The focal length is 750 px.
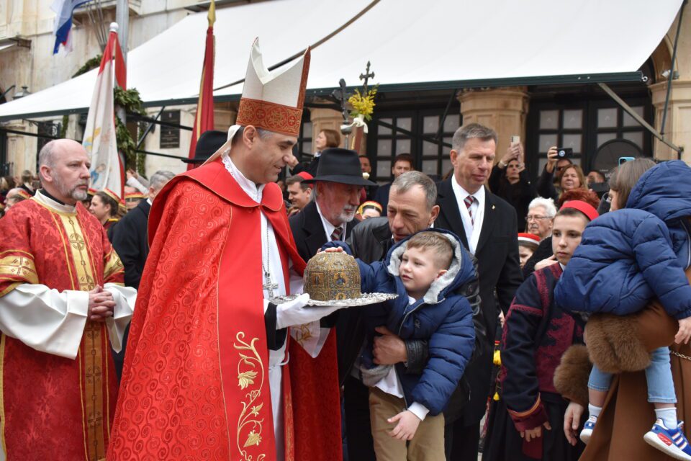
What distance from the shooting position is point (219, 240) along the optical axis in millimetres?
3023

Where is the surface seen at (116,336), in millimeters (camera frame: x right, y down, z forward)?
(-1273, 589, 4141)

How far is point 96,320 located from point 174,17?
44.7 ft

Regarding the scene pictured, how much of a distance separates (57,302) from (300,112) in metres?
1.64

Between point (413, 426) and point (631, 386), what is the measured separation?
0.99m

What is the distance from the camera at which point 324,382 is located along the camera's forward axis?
3516mm

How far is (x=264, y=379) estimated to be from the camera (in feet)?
10.1

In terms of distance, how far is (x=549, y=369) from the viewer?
385 centimetres

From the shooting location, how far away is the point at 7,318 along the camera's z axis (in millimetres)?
3746

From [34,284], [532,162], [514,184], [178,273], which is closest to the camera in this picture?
[178,273]

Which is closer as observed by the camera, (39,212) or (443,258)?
(443,258)

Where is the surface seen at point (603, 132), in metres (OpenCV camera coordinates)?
(3.71, -1.40, 10.71)

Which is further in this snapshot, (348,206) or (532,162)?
(532,162)

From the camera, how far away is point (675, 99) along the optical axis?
976 cm

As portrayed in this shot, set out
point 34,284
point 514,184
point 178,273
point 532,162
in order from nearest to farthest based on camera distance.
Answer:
point 178,273, point 34,284, point 514,184, point 532,162

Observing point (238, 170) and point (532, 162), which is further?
point (532, 162)

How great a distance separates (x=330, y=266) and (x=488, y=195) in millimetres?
2022

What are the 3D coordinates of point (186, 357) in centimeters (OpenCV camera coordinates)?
(-61, 49, 286)

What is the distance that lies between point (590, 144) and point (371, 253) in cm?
774

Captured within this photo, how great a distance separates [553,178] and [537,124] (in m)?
3.83

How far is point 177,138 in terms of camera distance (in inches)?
603

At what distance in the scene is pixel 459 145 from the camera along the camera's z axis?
4.63m

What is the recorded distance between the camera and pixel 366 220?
4.13m
